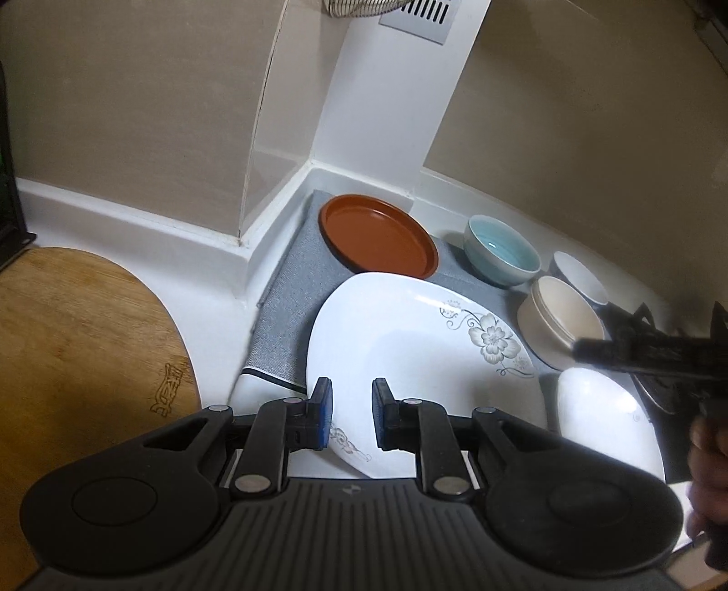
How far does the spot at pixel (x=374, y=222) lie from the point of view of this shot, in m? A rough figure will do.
Approx. 0.42 meters
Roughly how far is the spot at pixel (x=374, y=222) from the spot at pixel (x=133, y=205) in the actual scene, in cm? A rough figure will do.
Approx. 28 centimeters
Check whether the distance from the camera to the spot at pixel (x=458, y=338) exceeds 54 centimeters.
No
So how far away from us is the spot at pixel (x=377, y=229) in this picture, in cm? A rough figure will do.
Approx. 41 centimeters
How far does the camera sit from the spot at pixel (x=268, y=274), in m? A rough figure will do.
Approx. 0.31 meters
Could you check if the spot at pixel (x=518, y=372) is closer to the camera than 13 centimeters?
No
